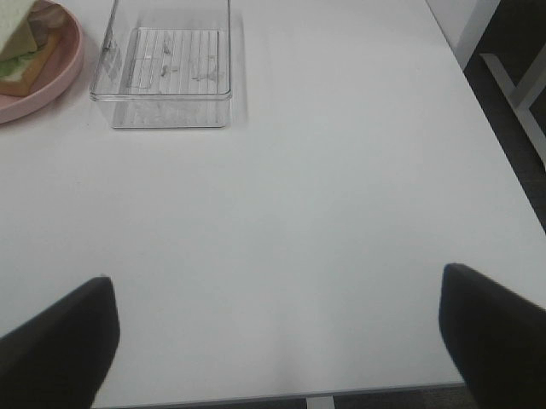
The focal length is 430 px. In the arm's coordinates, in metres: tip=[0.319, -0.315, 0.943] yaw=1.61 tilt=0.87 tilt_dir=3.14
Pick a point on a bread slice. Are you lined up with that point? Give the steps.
Bread slice: at (15, 84)
Going straight down, the gripper lands at: (250, 375)
Offset right in the image ~ -0.243 m
Offset up in the image ~ 0.274 m
Image right, in the arm's axes = (cos(yaw), sin(yaw)) = (cos(1.61), sin(1.61)) = (-0.039, 0.999)
Image up, in the arm's axes = (-sin(yaw), cos(yaw)) = (-0.999, -0.039)
Move = offset right * image right + offset up * image up = -0.243 * (-0.039, 0.999) + 0.274 * (-0.999, -0.039) = (-0.264, -0.253) m
Goal = tip + move = (0.319, -0.315) + (-0.264, -0.253) = (0.055, -0.568) m
Length of the move = sqrt((-0.264)**2 + (-0.253)**2) = 0.366 m
Lined up (within 0.02 m)? 0.366 >= 0.02, so no
